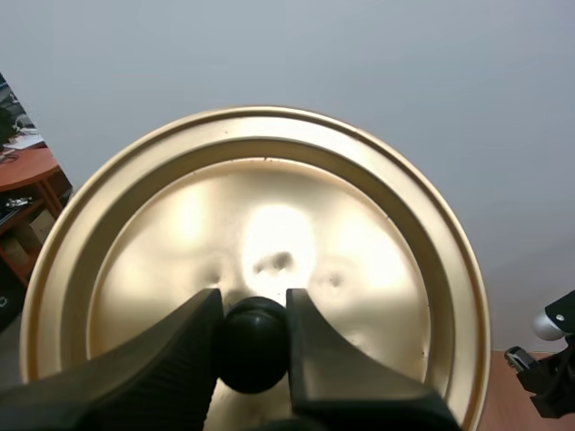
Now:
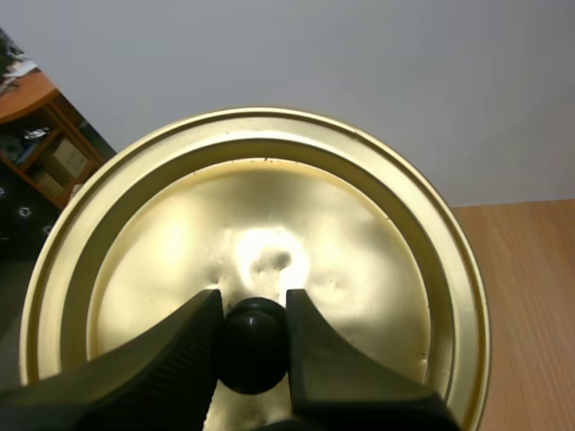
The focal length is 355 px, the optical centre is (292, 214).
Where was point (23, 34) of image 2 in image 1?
[77, 174]
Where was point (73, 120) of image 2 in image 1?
[57, 190]
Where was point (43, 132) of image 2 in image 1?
[25, 201]
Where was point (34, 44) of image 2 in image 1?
[83, 181]
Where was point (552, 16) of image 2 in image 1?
[473, 229]
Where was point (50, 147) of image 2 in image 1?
[28, 216]
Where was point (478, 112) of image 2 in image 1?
hidden
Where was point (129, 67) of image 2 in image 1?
hidden
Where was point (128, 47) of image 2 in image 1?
hidden
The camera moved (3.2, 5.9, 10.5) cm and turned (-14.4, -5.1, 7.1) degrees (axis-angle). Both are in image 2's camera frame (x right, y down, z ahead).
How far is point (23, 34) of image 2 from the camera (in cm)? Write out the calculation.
Same point in image 1: (77, 174)
Lens distortion: small
With the camera's turn undone = (77, 174) rotated by (14.4, 5.1, -7.1) degrees = (100, 110)
Disparity in x = 100 - 23 = 77 px
Pixels from centre = 100 - 292 = -192 px
Depth = (focal length · move right - pixels from centre · move ahead) / disparity = (355 · 3.2 - (-192) · 10.5) / 77 = (1136 - (-2016)) / 77 = 3152 / 77 = 40.9 cm
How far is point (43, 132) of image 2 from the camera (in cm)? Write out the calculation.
Same point in image 1: (25, 201)
Lens distortion: small
With the camera's turn undone = (25, 201) rotated by (14.4, 5.1, -7.1) degrees = (60, 144)
Disparity in x = 60 - 43 = 17 px
Pixels from centre = 60 - 292 = -232 px
Depth = (focal length · move right - pixels from centre · move ahead) / disparity = (355 · 3.2 - (-232) · 10.5) / 17 = (1136 - (-2436)) / 17 = 3572 / 17 = 210.1 cm
